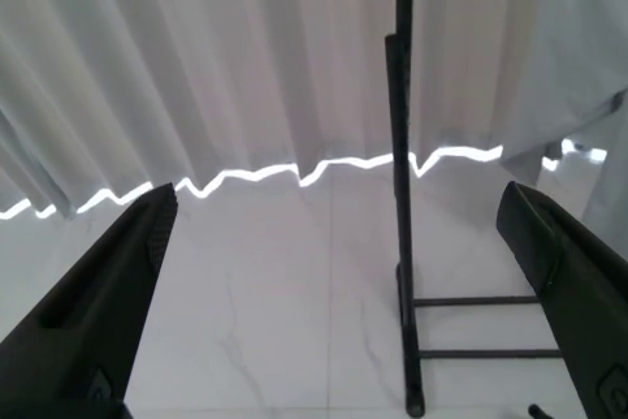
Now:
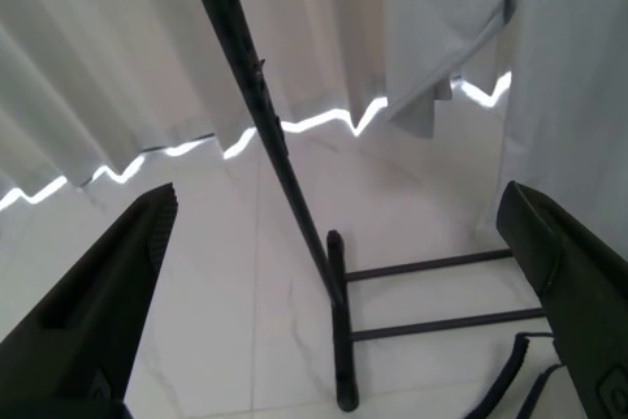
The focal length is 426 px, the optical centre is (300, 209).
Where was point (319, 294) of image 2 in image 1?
[389, 315]
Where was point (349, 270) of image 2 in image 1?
[416, 296]
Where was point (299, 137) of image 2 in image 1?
[367, 173]
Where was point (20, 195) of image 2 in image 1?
[107, 195]
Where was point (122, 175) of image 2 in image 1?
[203, 190]
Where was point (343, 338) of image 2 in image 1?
[412, 355]
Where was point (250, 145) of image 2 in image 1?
[323, 176]
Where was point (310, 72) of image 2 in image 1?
[387, 117]
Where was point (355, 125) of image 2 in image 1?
[418, 168]
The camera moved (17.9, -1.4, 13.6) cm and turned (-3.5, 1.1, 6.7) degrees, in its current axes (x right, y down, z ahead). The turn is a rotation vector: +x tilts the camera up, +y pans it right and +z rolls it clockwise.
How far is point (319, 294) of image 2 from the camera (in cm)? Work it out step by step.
Same point in image 1: (389, 315)
Lens distortion: small
Corrected for the turn = (389, 315) rotated by (3.5, -1.1, -6.7) degrees = (390, 277)
Disparity in x = 390 - 319 = 71 px
Pixels from centre = 390 - 300 = 90 px
Depth = (focal length · move right - pixels from centre · move ahead) / disparity = (426 · 17.9 - 90 · 13.6) / 71 = (7625.4 - 1224) / 71 = 6401.4 / 71 = 90.2 cm
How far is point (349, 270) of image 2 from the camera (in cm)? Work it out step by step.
Same point in image 1: (416, 296)
Lens distortion: small
Corrected for the turn = (416, 296) rotated by (3.5, -1.1, -6.7) degrees = (414, 255)
Disparity in x = 414 - 349 = 65 px
Pixels from centre = 414 - 300 = 114 px
Depth = (focal length · move right - pixels from centre · move ahead) / disparity = (426 · 17.9 - 114 · 13.6) / 65 = (7625.4 - 1550.4) / 65 = 6075 / 65 = 93.5 cm
